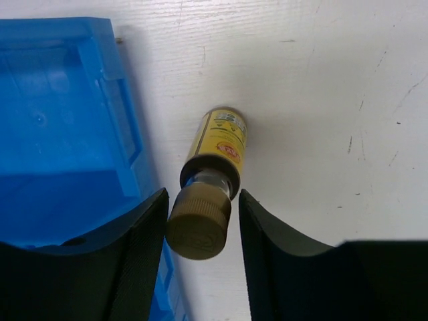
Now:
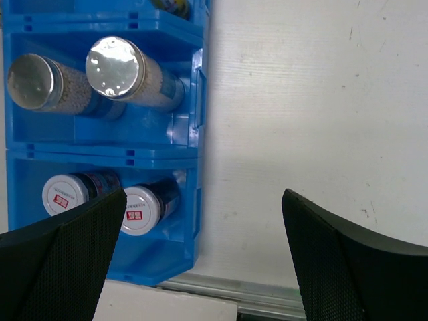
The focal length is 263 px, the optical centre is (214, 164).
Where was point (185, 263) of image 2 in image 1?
out of view
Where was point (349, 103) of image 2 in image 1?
[346, 224]
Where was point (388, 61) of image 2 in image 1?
[400, 177]
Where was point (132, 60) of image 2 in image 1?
out of view
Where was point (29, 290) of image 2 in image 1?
on the gripper
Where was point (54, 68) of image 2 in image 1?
out of view
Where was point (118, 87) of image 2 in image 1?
out of view
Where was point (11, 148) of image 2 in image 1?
out of view
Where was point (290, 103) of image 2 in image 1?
hidden
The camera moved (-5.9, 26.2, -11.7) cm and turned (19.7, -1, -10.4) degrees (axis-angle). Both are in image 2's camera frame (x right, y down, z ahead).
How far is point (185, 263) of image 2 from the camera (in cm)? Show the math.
Same point in image 1: out of view, so can't triangulate
Depth by eye: about 34.7 cm
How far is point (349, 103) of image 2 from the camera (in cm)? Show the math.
Same point in image 1: (346, 224)
Lens distortion: small
Corrected for the turn = (346, 224) rotated by (-19.7, 1, 10.4) degrees = (351, 363)
Parallax in y = 363 - 103 = 260 px
Pixels from centre = 363 - 164 = 199 px
Depth = (focal length * move down - pixels from centre * move ahead) / parallax = (263 * 26.2 - 199 * (-11.7)) / 260 = (6890.6 - (-2328.3)) / 260 = 9218.9 / 260 = 35.5 cm
